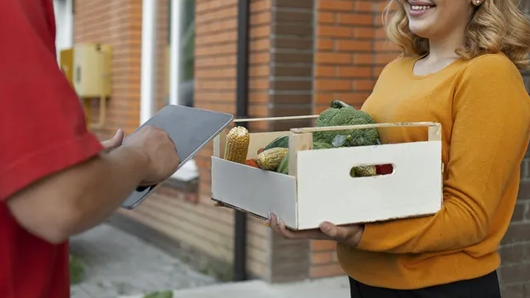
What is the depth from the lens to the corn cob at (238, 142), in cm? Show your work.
Edge pixels: (240, 126), (234, 162)
Actual size across the view ≈ 10.1 cm
Size in pixels = √((240 - 234)² + (162 - 126)²) = 36 px
Focal length ≈ 790 px
Depth = focal length · actual size / size in pixels = 790 · 10.1 / 36 = 221.6 cm
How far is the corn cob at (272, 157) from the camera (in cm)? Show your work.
Edge pixels: (256, 163), (288, 150)
Actual size across the view ≈ 8.8 cm
Size in pixels = √((288 - 256)² + (163 - 150)²) = 35 px
Depth = focal length · actual size / size in pixels = 790 · 8.8 / 35 = 198.6 cm
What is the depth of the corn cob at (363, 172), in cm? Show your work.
Edge pixels: (350, 172), (376, 170)
Actual size across the view ≈ 6.5 cm
Size in pixels = √((376 - 350)² + (172 - 170)²) = 26 px
Depth = focal length · actual size / size in pixels = 790 · 6.5 / 26 = 197.5 cm
